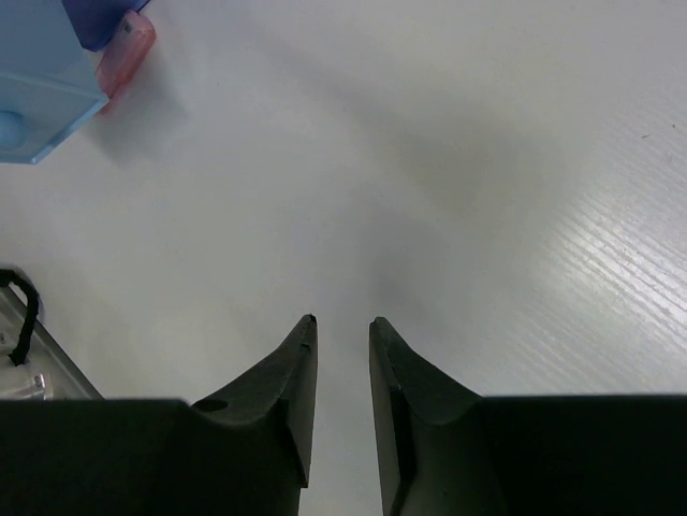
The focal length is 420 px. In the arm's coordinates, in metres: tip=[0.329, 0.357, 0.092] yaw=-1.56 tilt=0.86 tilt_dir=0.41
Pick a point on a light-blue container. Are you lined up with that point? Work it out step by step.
Light-blue container: pixel (50, 94)
Where the gripper would land if it went straight down: (419, 287)
Error right in the image ≈ -0.155 m
Error up in the image ≈ 0.100 m
Image right, in the arm's axes = (cos(yaw), sin(yaw)) = (cos(-1.56), sin(-1.56)) = (0.011, -1.000)
Image up, in the arm's axes = (-sin(yaw), cos(yaw)) = (1.000, 0.011)
Move = error right * image right + error up * image up = -0.155 * (0.011, -1.000) + 0.100 * (1.000, 0.011) = (0.098, 0.156) m
New position = tip + move = (0.329, 0.357) + (0.098, 0.156) = (0.427, 0.513) m
Distance to move = sqrt(0.098^2 + 0.156^2) = 0.184 m
Lined up (within 0.02 m)? 0.184 >= 0.02, so no
